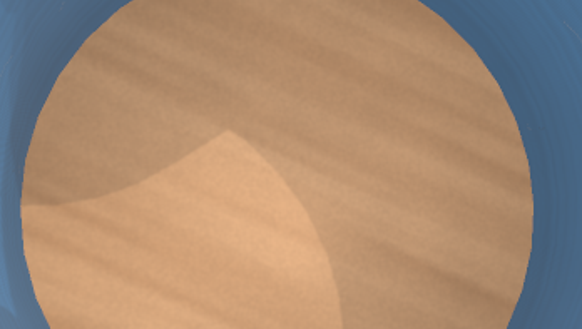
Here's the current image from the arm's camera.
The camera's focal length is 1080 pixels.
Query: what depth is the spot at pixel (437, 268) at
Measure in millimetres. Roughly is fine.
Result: 162 millimetres.
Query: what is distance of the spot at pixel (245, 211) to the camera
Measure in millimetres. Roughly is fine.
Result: 160 millimetres.
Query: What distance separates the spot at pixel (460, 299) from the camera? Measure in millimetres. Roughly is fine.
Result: 162 millimetres.
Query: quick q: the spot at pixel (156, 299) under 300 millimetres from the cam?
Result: Yes.
